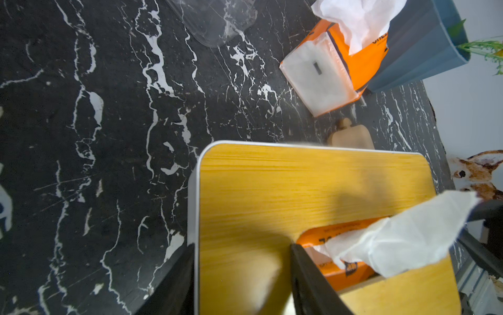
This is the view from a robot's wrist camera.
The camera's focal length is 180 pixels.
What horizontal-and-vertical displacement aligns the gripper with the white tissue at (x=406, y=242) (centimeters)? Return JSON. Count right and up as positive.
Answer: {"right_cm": 8.2, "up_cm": 1.0}
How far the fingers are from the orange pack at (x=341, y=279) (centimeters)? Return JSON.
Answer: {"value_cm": 5.6}
